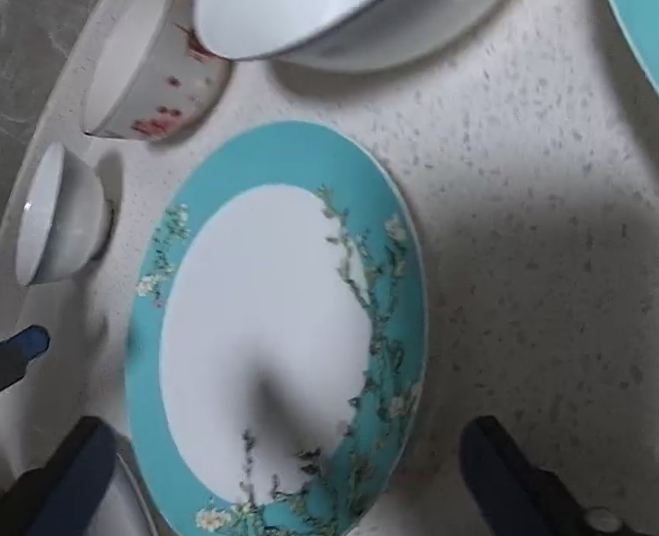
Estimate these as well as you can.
The surface at column 374, row 18 has a depth from the camera of 13.9 cm.
The camera sees the surface at column 334, row 409 at a depth of 19.5 cm.
Going straight from the surface at column 245, row 418 to the surface at column 374, row 18 covers 19.4 cm.
Given the surface at column 539, row 95 and the surface at column 172, row 406, the farther one from the lens is the surface at column 172, row 406.
By my estimate, the surface at column 201, row 236 is 28.3 cm from the camera.
The 3D distance between the surface at column 201, row 236 and the surface at column 172, row 406 comes to 10.7 cm.
Looking through the camera, the surface at column 245, row 418 is about 23.4 cm away.
